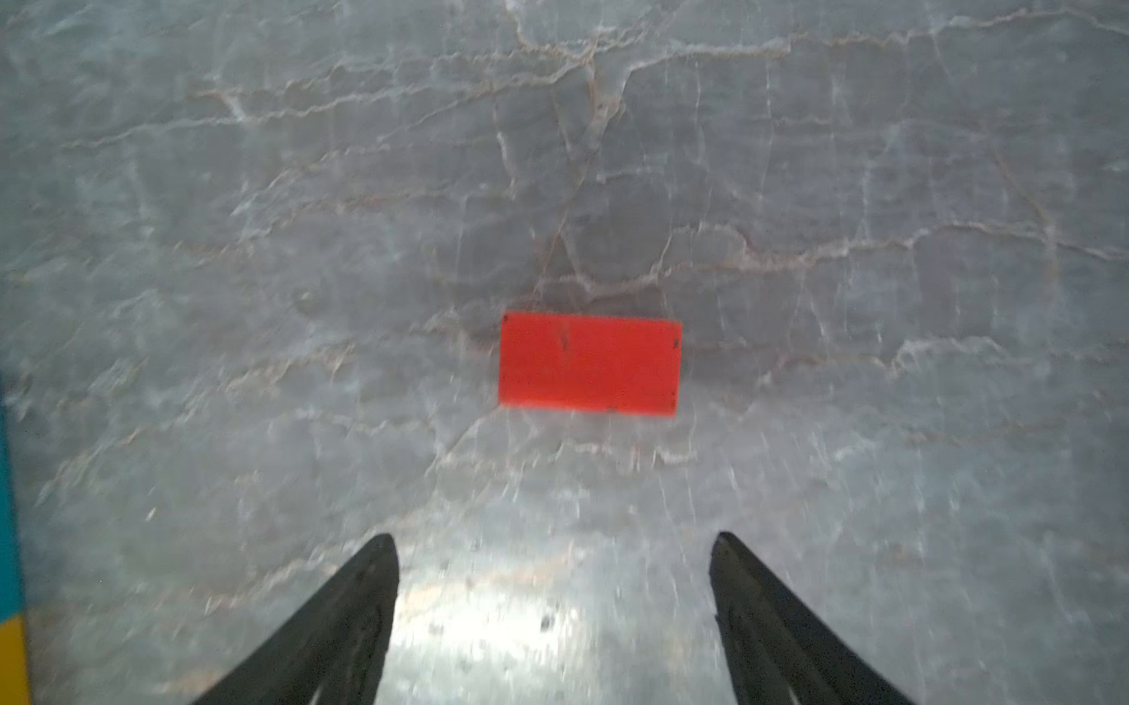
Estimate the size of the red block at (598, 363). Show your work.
Actual size ≈ 6.1 cm
Opposite edges: (499, 358), (680, 368)
Apparent size = √((680 - 499)² + (368 - 358)²) = 181 px
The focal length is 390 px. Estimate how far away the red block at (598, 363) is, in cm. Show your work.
Distance from the camera = focal length × actual size / apparent size = 390 × 6.1 / 181 = 13.1 cm
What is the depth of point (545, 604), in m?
0.151
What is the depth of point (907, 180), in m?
0.144
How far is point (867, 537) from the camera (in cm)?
14.8
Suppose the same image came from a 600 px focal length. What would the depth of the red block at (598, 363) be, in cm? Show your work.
Distance from the camera = focal length × actual size / apparent size = 600 × 6.1 / 181 = 20.2 cm
